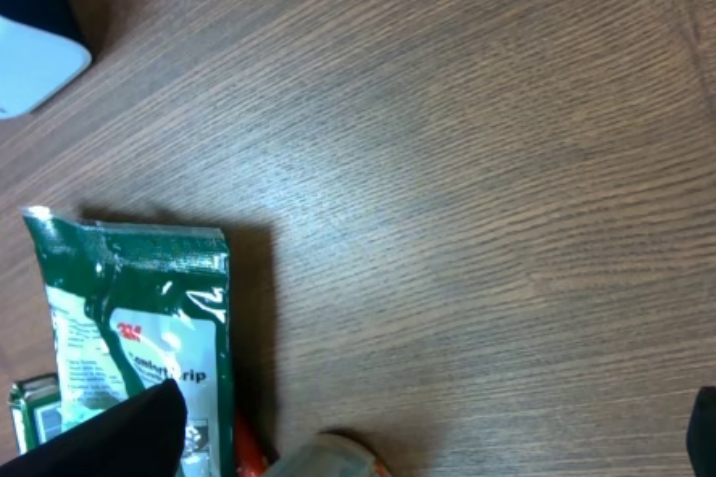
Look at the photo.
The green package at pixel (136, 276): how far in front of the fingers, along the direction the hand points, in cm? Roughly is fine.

14 cm

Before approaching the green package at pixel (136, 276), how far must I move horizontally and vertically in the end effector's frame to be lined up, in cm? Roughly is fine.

left: 14 cm; down: 6 cm

